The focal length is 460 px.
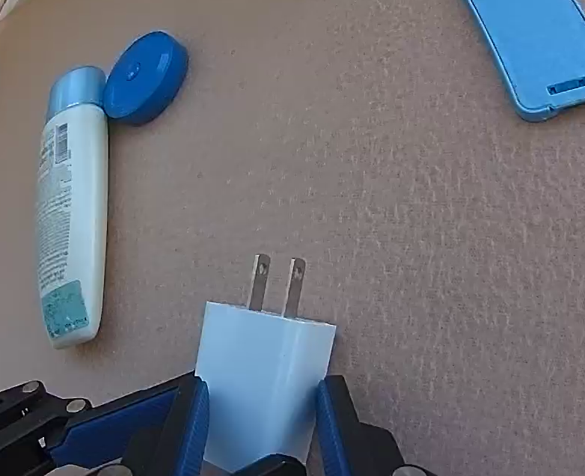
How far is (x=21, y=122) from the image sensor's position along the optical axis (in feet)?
1.004

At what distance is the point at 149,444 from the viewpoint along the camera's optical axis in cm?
8.7

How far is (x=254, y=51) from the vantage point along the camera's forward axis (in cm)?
18.6

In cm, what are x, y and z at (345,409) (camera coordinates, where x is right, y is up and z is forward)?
(1.3, -3.9, 10.1)

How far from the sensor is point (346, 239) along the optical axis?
14.2cm

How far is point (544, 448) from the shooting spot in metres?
0.097

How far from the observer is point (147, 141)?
0.681 ft

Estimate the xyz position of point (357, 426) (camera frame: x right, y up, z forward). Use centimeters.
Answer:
(1.5, -4.1, 9.4)

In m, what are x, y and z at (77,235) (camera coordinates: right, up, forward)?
(-0.093, 0.002, 0.185)

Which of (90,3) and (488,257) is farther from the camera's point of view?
(90,3)

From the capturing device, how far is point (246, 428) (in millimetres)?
115

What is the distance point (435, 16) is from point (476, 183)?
66 mm

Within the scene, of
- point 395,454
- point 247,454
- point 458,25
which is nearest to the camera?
point 395,454

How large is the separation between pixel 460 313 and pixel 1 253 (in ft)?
0.936

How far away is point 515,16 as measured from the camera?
12.5 cm

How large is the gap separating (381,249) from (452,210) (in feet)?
0.080

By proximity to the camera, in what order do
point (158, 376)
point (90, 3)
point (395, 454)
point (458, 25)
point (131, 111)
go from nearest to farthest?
point (395, 454), point (458, 25), point (158, 376), point (131, 111), point (90, 3)

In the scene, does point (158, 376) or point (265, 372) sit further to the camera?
point (158, 376)

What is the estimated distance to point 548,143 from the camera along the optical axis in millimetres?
116

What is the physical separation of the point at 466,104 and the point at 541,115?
25 mm

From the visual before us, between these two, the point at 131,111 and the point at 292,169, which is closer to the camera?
the point at 292,169

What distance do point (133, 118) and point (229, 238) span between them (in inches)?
3.44

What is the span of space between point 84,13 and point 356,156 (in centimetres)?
27.9
